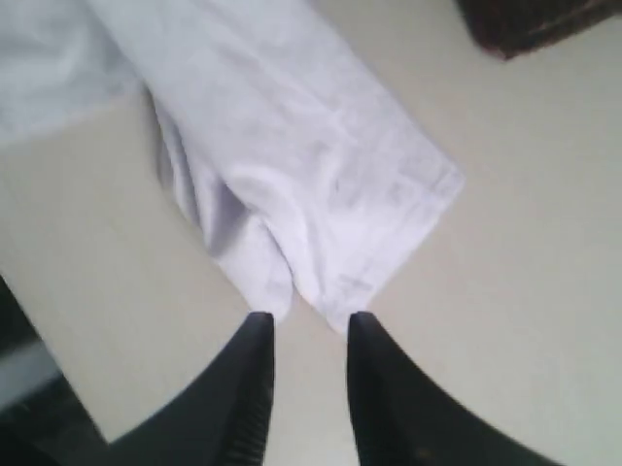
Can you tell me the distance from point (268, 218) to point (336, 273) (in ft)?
0.23

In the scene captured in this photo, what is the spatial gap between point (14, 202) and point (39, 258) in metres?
0.04

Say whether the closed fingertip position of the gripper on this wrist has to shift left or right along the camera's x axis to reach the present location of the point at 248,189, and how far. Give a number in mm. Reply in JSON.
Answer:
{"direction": "left", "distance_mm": 44}

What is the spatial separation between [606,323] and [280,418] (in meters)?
0.32

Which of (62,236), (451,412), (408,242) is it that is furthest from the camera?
(408,242)

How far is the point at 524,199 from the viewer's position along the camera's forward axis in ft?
1.39

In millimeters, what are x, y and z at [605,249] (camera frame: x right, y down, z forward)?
(279, 34, 455)

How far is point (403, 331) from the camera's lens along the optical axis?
0.39 metres

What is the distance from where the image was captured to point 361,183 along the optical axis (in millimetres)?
375

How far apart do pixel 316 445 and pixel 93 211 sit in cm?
23.4

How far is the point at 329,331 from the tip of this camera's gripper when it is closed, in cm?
25.4

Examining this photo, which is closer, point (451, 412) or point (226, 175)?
point (451, 412)

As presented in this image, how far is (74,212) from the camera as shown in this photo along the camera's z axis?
0.31m

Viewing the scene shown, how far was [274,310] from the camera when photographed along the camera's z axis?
13.80 inches

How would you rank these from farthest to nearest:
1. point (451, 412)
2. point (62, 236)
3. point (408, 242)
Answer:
point (408, 242)
point (62, 236)
point (451, 412)

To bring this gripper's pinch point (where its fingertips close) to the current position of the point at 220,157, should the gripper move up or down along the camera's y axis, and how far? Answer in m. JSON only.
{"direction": "up", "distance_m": 0.072}

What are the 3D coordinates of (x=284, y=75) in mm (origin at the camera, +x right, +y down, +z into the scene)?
(-18, -103, 355)

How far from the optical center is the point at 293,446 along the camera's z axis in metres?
0.36

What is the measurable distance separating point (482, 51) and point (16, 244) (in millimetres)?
385

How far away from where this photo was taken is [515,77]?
16.77 inches

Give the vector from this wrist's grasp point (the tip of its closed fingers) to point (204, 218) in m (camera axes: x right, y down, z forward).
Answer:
(-0.075, -0.030, 0.214)

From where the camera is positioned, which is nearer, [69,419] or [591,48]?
[69,419]

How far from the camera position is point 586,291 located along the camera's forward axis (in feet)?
1.47

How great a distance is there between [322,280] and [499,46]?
9.77 inches

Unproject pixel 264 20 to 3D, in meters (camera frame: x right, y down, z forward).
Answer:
(-0.032, -0.141, 0.351)

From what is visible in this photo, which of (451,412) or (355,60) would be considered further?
(355,60)

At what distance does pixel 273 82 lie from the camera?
13.84 inches
